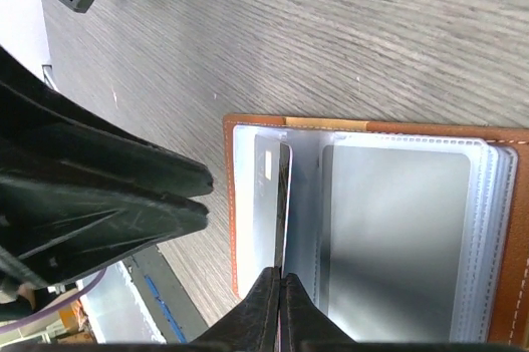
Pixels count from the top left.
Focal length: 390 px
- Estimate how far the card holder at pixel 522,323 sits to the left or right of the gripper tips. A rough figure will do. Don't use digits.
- six centimetres to the right
